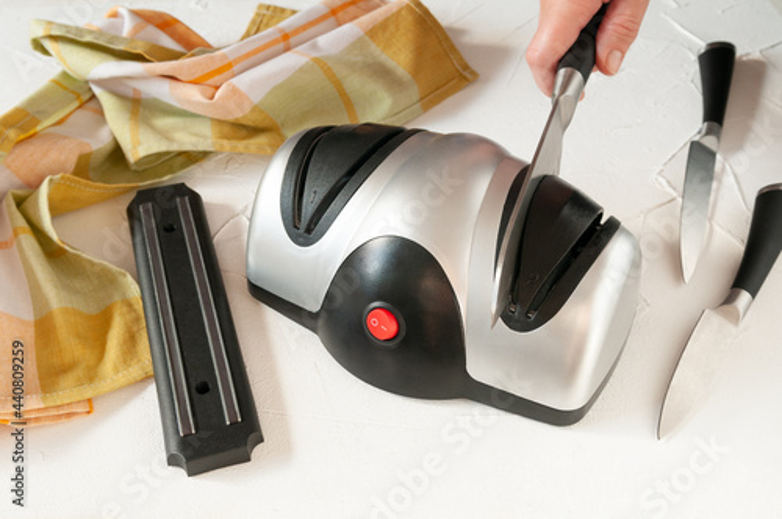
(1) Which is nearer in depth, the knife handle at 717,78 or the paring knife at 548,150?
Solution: The paring knife
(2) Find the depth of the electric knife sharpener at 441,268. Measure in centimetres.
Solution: 73.9 centimetres
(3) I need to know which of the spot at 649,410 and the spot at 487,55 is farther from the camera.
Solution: The spot at 487,55
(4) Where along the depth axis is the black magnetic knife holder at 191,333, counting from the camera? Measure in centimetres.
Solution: 79.5 centimetres
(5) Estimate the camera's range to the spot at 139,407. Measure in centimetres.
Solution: 78.2 centimetres
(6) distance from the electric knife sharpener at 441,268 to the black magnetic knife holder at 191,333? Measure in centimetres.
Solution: 15.9 centimetres
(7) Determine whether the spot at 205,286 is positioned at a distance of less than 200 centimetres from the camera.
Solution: Yes
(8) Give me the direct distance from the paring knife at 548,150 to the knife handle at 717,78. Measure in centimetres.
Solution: 24.1 centimetres
